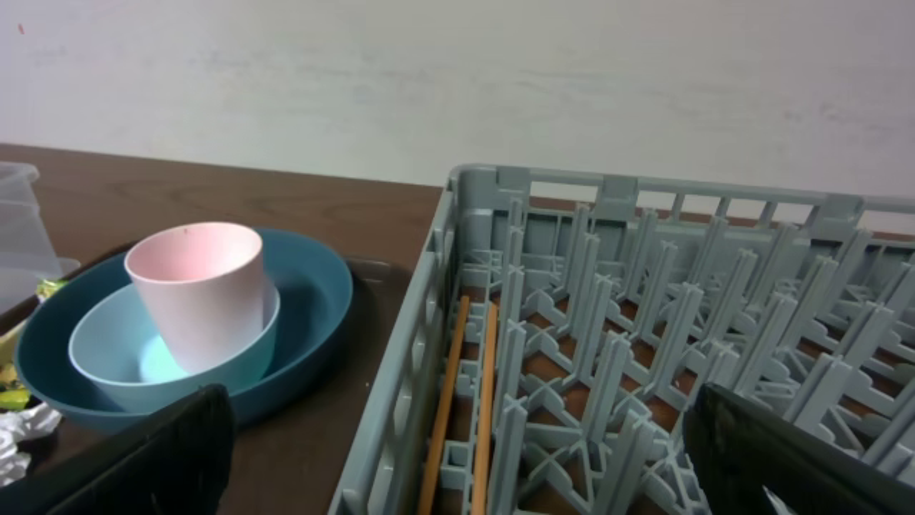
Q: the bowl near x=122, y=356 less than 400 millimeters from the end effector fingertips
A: yes
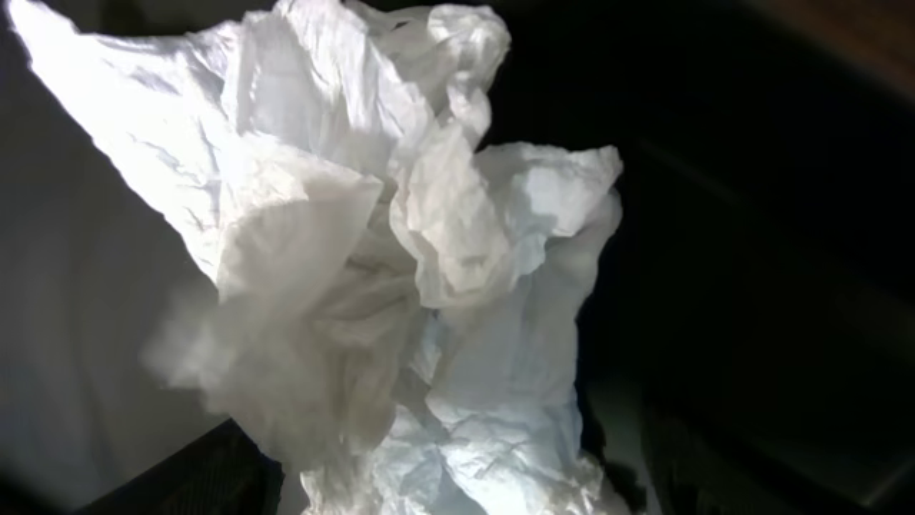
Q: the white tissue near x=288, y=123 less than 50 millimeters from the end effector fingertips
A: no
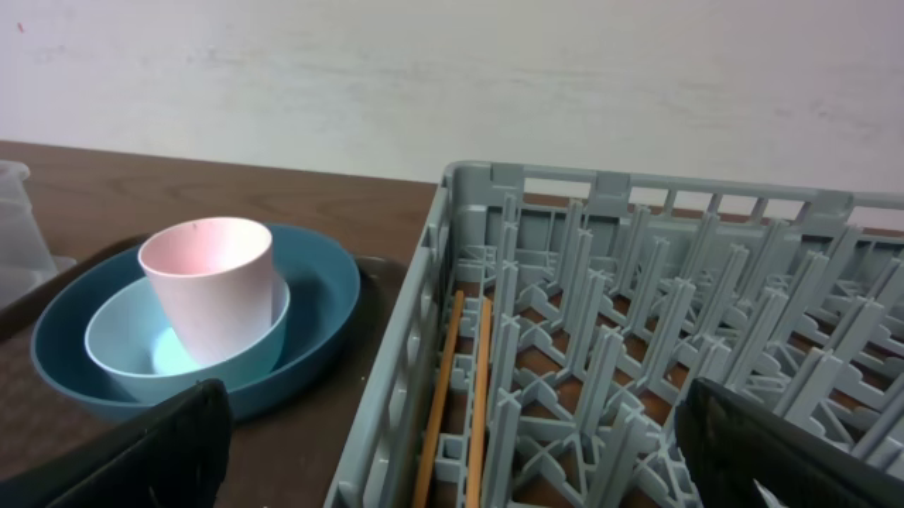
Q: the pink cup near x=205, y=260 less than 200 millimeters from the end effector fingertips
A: no
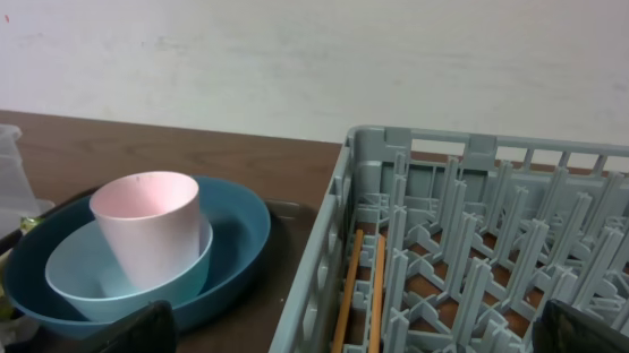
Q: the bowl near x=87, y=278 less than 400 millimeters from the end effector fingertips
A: yes
